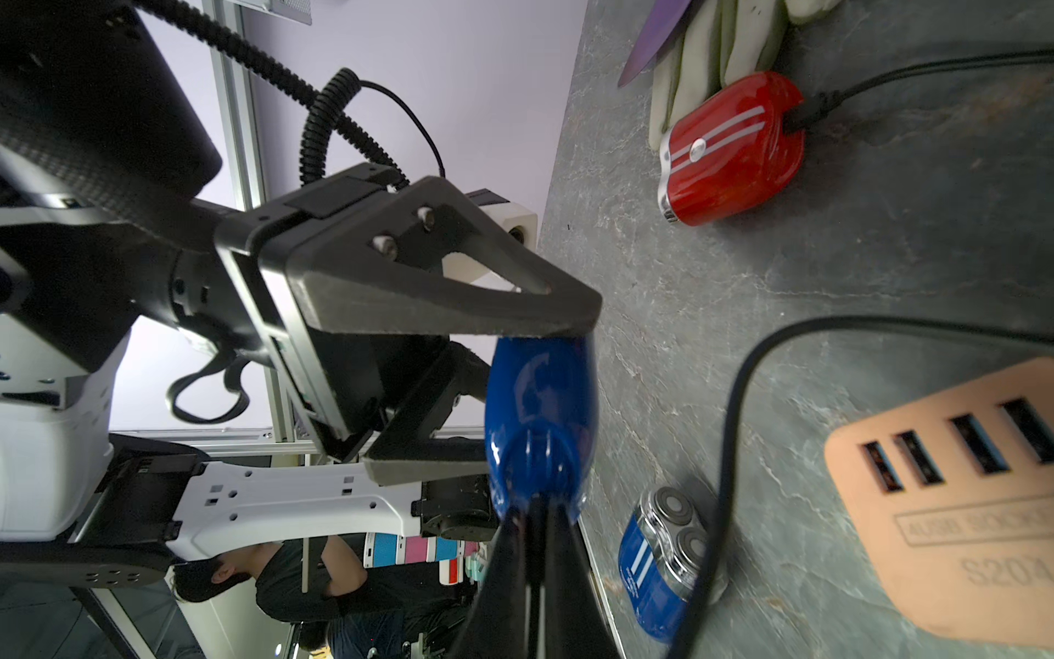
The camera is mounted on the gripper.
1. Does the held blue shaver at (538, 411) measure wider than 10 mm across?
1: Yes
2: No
1
